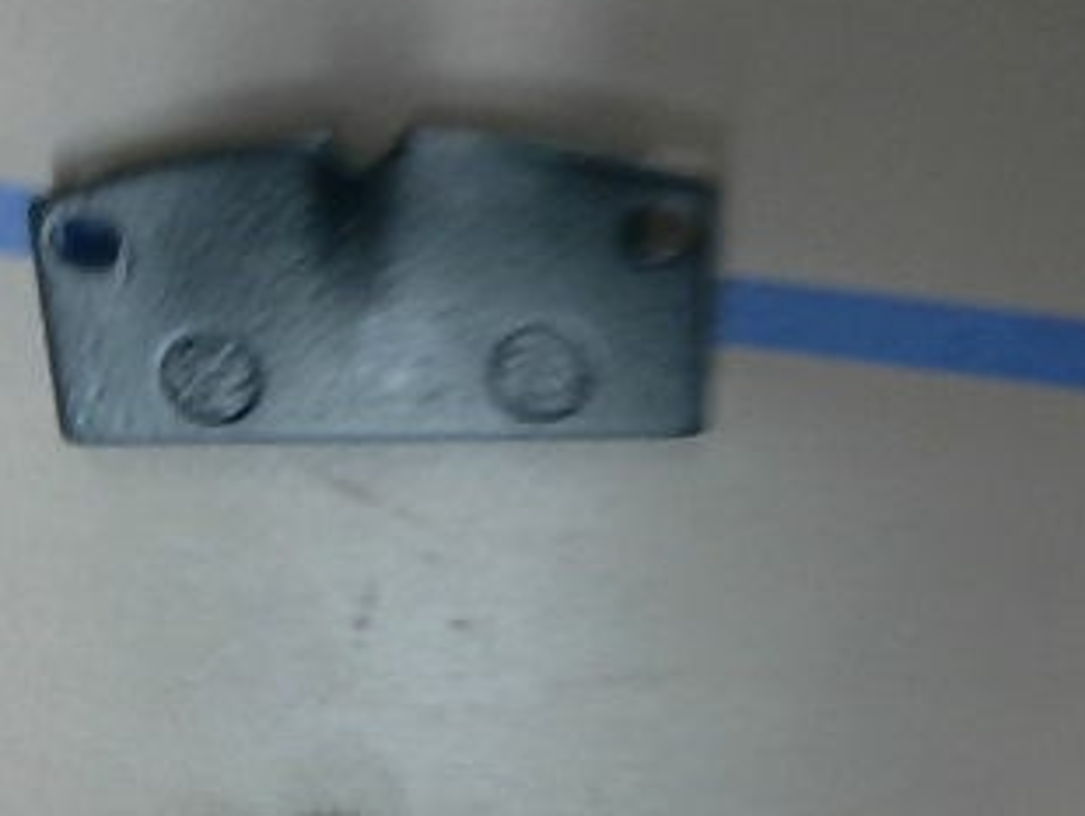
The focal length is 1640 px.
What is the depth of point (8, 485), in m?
0.215
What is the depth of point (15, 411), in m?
0.210
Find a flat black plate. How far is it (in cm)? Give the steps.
Position in the image: (376, 281)
Endpoints: (41, 290), (716, 279)
Size in pixels = √((716 − 41)² + (290 − 279)²) = 675 px
True size ≈ 8.0 cm
Depth = focal length × true size / size in pixels = 1640 × 8.0 / 675 = 19.4 cm
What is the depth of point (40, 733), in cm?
23.7
